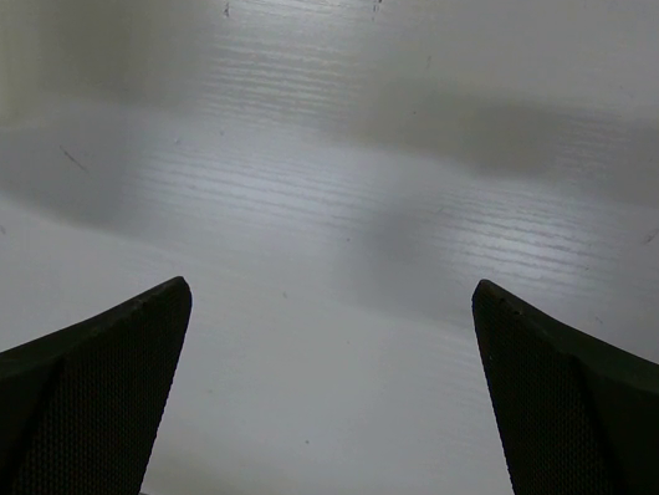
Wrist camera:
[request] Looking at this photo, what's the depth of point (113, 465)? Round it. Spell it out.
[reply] eleven centimetres
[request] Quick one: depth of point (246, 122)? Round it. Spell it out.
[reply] twenty centimetres
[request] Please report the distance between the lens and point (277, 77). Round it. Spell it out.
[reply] eighteen centimetres
